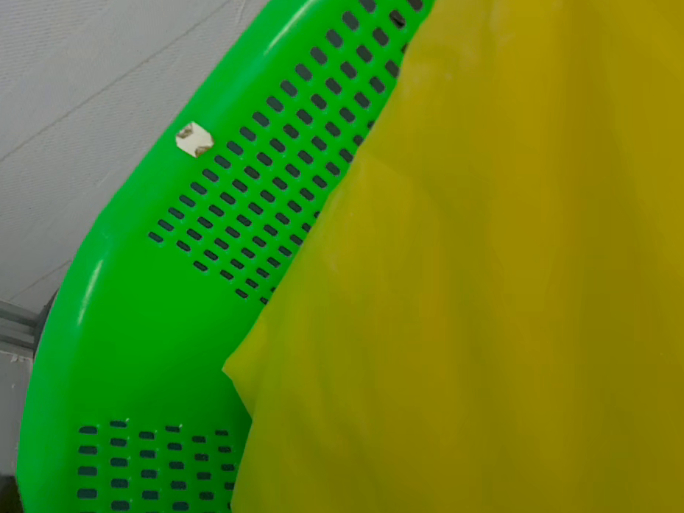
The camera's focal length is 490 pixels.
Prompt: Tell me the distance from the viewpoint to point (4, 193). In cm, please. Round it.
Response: Looks like 36 centimetres.

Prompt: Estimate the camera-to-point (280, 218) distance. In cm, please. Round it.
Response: Looks like 21 centimetres.

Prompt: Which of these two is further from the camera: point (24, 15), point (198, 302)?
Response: Point (24, 15) is farther.

